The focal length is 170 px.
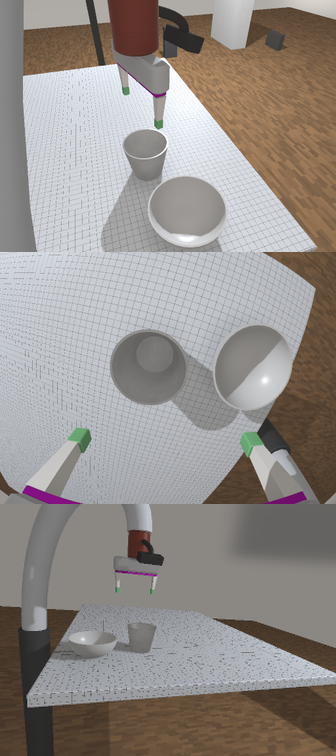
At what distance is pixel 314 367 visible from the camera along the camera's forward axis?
1.024m

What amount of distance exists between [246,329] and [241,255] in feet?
0.408

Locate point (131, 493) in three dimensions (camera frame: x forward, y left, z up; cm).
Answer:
(40.8, 10.5, -32.7)

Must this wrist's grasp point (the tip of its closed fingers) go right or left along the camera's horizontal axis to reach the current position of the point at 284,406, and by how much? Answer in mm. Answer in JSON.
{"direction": "right", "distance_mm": 915}

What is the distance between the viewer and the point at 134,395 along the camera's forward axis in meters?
0.215

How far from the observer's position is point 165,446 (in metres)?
0.336

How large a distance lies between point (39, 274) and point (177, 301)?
0.263 m

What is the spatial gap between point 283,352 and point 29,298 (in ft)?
1.498

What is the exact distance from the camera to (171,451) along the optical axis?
0.340 m

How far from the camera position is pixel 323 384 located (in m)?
1.072

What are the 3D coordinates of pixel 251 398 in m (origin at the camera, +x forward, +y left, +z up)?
(0.261, -0.136, -0.034)

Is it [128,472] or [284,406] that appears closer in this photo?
[128,472]

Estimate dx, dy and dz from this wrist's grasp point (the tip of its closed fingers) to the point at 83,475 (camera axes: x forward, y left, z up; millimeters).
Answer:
(285, 234, -231)

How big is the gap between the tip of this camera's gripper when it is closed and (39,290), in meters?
0.332

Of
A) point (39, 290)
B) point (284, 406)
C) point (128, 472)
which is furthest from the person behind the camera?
point (284, 406)

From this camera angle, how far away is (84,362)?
0.277m

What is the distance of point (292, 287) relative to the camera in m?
0.220

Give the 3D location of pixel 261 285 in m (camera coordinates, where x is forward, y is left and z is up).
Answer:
(0.225, -0.149, 0.148)

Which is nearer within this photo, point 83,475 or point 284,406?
point 83,475

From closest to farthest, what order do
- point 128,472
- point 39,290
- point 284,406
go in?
1. point 39,290
2. point 128,472
3. point 284,406

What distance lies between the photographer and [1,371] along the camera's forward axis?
0.944 feet

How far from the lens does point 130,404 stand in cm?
30.3

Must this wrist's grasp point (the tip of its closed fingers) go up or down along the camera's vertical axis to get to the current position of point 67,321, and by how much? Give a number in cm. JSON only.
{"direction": "up", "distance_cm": 13.6}

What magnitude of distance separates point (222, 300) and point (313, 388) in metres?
1.420

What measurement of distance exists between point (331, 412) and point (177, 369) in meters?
1.913

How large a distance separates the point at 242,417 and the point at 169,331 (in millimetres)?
210

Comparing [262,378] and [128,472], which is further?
[128,472]
